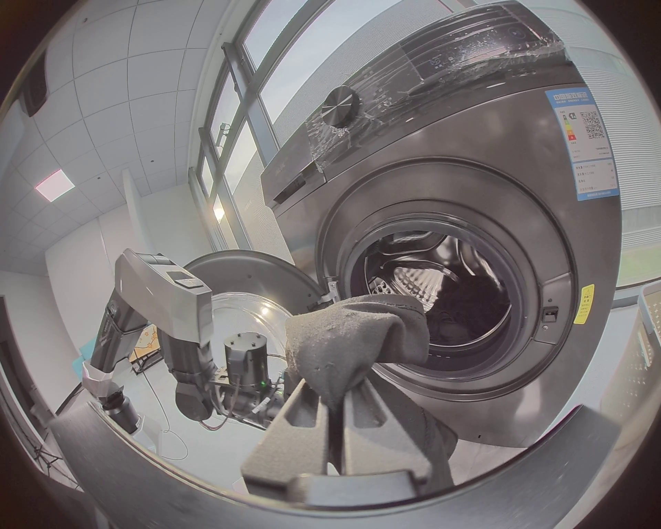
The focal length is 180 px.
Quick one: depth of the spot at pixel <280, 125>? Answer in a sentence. The spot at pixel <280, 125> sits 1.162 m from the camera.
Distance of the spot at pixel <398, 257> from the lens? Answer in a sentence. The range from the camera to the spot at pixel <398, 257> is 0.580 m.
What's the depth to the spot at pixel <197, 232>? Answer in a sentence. The camera's distance to the spot at pixel <197, 232> comes out to 3.071 m.
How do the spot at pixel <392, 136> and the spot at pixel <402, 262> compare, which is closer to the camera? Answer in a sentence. Of the spot at pixel <392, 136> and the spot at pixel <402, 262>, the shallower in depth is the spot at pixel <392, 136>.
